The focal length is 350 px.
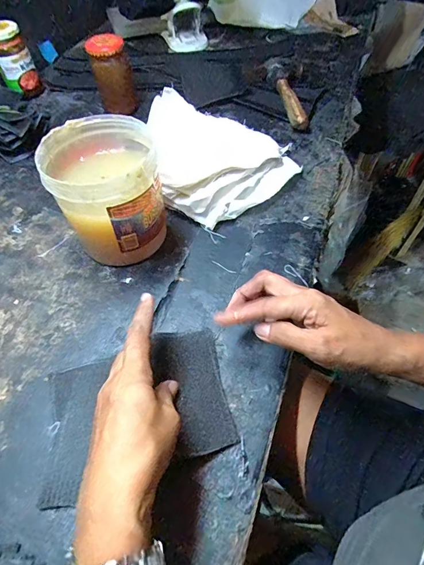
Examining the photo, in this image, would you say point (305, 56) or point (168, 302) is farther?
point (305, 56)

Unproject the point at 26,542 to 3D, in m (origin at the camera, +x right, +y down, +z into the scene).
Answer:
(-0.143, 0.201, 0.273)

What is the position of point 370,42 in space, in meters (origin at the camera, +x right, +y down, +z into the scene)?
(0.460, -0.697, 1.027)

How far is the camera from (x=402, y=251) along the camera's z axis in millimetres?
1399

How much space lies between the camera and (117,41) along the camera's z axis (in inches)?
21.57

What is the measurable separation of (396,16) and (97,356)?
1.140m

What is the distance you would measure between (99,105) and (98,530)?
2.146ft

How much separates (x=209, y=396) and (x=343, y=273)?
3.576 feet

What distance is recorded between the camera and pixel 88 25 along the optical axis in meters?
0.837

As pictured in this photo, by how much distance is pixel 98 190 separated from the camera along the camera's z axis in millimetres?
331

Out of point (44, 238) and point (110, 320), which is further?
point (44, 238)

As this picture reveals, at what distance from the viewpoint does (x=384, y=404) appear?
361mm

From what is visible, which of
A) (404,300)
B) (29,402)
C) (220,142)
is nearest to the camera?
(29,402)

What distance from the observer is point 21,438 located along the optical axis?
32.1 centimetres

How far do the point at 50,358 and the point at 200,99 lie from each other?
20.08 inches

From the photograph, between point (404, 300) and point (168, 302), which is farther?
point (404, 300)

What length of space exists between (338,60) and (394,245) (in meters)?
0.769

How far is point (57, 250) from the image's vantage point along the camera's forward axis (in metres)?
0.449

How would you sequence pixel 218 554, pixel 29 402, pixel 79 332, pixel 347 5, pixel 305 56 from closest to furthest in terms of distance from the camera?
pixel 218 554, pixel 29 402, pixel 79 332, pixel 305 56, pixel 347 5

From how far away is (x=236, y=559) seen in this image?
0.262 meters

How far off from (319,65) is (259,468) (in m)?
0.718

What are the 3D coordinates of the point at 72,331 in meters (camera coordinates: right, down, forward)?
(-0.150, 0.053, 0.381)

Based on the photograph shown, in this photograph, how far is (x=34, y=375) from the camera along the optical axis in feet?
1.165
